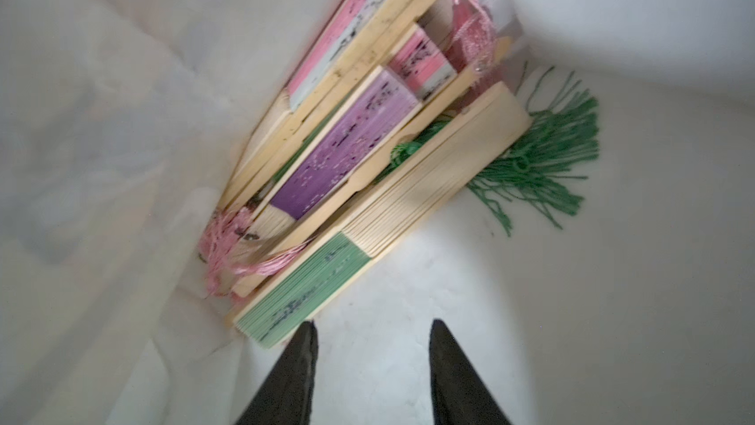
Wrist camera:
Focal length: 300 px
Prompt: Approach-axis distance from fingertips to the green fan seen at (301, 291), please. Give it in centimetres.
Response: About 8.8 cm along the axis.

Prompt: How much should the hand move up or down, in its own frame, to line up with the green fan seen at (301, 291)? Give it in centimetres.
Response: For the arm to point straight at the green fan seen at (301, 291), its up/down shift in the gripper's frame is 7.5 cm down.

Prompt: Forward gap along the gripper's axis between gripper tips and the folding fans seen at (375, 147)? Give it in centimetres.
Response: 8.4 cm more.

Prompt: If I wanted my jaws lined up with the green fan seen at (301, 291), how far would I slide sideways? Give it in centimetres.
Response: Around 5.4 cm to the left.

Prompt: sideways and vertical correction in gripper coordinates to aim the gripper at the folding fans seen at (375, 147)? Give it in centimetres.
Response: Go 0.2 cm to the left and 2.8 cm up.

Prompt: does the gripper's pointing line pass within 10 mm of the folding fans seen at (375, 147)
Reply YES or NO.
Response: NO

